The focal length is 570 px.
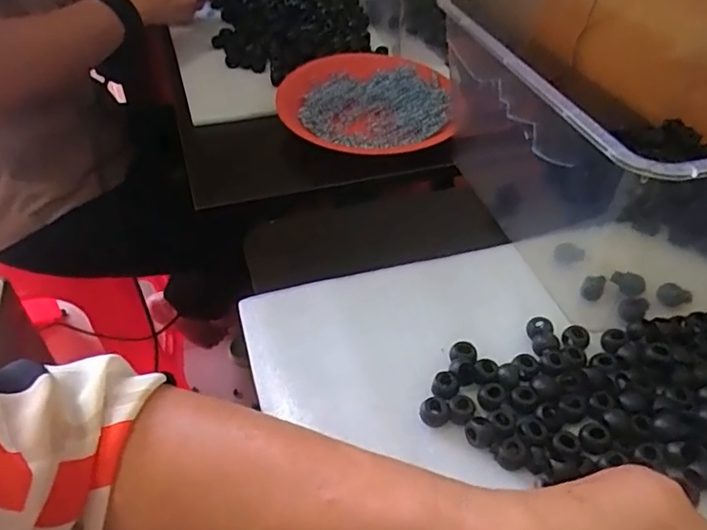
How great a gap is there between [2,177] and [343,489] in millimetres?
666

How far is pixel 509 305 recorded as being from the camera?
40.8 centimetres

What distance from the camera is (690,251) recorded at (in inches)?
18.00

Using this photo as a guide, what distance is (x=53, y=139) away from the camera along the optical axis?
69.8 cm

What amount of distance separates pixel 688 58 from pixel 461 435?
531 millimetres

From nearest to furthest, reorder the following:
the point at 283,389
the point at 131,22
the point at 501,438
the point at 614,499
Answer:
the point at 614,499 → the point at 501,438 → the point at 283,389 → the point at 131,22

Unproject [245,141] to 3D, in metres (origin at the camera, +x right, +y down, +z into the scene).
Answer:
(-0.118, -0.136, 0.635)

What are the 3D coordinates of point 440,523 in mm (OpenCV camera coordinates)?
(37, 110, 243)

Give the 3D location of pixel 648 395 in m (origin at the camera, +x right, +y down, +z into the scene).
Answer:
(0.176, 0.078, 0.339)

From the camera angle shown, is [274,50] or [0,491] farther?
[274,50]

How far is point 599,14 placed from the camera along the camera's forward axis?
707 millimetres

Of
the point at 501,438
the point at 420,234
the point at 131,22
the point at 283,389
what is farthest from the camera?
the point at 131,22

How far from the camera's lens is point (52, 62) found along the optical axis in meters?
0.60

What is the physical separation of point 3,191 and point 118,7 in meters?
0.28

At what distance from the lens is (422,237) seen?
1.829 feet

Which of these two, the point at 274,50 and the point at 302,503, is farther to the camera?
the point at 274,50

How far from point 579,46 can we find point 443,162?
0.36 meters

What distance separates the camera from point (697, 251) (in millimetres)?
456

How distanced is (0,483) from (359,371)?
20.1 centimetres

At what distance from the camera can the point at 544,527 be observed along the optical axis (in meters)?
0.23

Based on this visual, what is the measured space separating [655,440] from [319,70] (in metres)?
0.48

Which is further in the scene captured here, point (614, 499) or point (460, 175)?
point (460, 175)

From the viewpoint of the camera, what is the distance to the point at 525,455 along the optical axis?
0.32 meters
